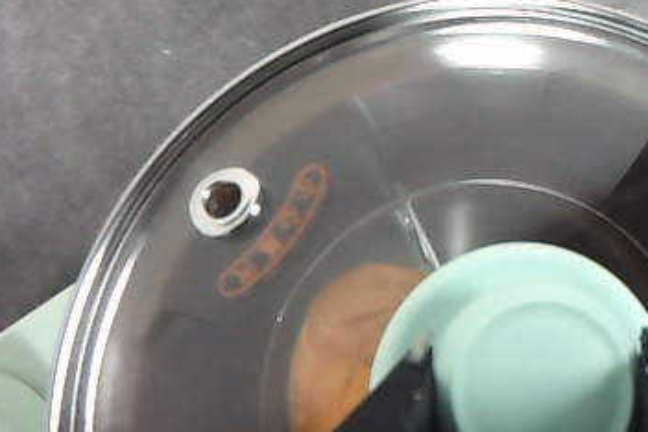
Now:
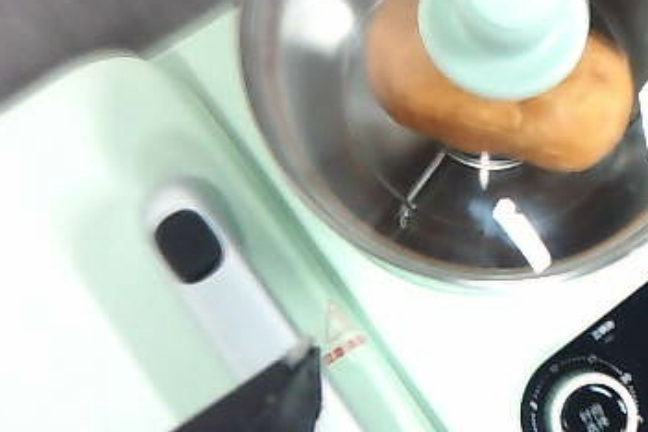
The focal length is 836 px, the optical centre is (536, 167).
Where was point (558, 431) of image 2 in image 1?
out of view
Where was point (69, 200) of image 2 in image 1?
out of view
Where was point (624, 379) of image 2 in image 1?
out of view
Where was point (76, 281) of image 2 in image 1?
out of view
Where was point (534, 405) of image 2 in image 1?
out of view
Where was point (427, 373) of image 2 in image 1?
out of view
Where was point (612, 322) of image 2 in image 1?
out of view
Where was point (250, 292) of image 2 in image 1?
out of view
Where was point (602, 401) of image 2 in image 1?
out of view
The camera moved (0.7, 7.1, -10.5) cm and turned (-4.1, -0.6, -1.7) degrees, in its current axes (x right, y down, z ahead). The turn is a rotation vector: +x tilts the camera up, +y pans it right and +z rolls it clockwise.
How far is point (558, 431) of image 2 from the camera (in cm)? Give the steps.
Same point in image 1: out of view, so can't triangulate
Depth by eye ≈ 31.1 cm
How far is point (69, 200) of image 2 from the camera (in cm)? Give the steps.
Same point in image 1: out of view, so can't triangulate
Depth by eye ≈ 29.2 cm
